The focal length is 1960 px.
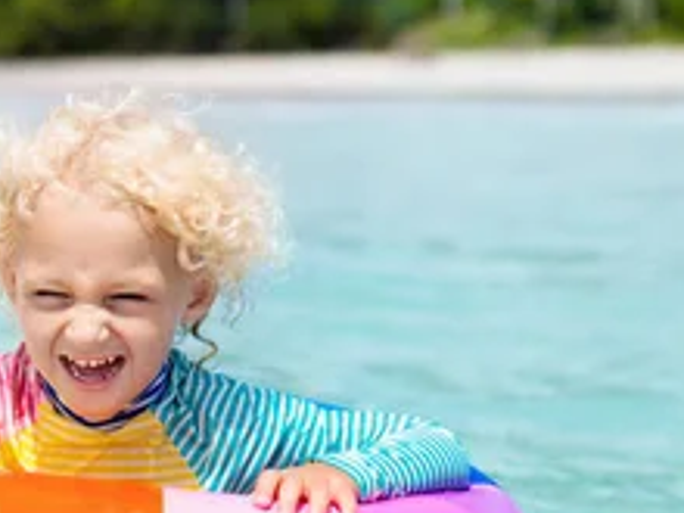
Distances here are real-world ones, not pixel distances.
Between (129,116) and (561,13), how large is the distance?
3872 centimetres

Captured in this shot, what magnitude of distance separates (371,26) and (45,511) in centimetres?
4219

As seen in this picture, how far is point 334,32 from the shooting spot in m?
45.2

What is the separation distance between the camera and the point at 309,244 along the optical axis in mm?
9974

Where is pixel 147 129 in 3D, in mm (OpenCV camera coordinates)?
(-313, -205, 3143)

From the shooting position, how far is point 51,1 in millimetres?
47917

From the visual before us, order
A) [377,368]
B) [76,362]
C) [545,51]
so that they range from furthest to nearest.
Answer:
1. [545,51]
2. [377,368]
3. [76,362]

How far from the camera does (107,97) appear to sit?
3467 millimetres

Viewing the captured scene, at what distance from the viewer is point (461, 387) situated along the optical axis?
594cm

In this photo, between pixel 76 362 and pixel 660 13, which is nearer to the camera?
pixel 76 362

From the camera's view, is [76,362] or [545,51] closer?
[76,362]

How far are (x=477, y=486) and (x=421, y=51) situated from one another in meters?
35.1

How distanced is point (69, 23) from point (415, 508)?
44.7m

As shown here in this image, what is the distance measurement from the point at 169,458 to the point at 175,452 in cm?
2

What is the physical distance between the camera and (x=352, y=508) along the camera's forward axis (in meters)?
3.13

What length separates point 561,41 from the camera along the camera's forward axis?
3958 cm

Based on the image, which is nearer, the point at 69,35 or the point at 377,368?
the point at 377,368

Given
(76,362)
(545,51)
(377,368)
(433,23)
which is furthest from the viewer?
(433,23)

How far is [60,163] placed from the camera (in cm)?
311

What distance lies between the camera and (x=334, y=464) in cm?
328

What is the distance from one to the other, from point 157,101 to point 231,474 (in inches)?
26.0

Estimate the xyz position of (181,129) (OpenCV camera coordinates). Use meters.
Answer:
(-0.26, -0.21, 3.21)

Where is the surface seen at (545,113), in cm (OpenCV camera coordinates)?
(260, -183, 2526)
